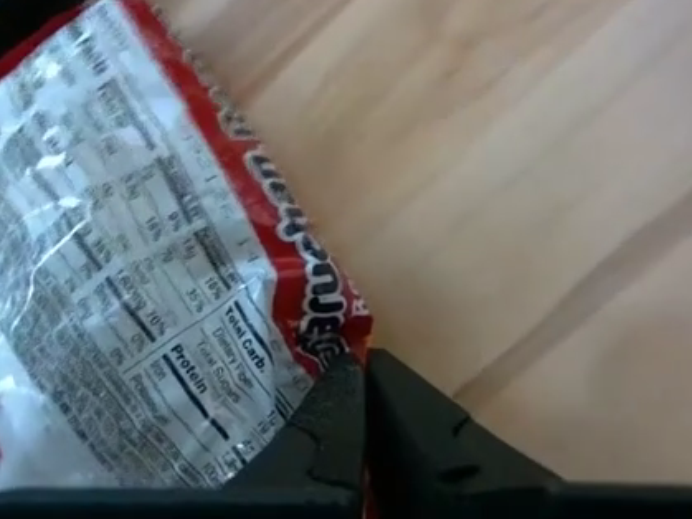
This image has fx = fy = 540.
**Question:** What's the distance from my viewpoint to the spot at pixel [159, 32]? Use cm.
**Answer:** 11.4 cm

**Question:** Estimate how far from the lens the spot at pixel [218, 344] is. Use cm.
**Answer:** 9.9 cm

**Question:** I need to know if the spot at pixel [417, 33] is closer than 30 cm to the camera.
**Answer:** Yes

**Question:** Find the distance between the spot at pixel [341, 298] and the camera. Use cm.
**Answer:** 10.3 cm

